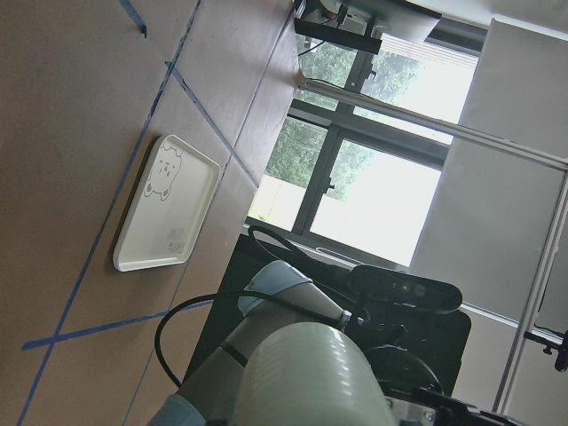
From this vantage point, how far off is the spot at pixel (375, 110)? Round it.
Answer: 134 cm
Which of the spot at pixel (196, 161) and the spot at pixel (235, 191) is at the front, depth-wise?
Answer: The spot at pixel (196, 161)
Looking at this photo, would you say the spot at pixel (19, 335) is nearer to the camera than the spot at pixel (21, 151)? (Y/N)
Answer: N
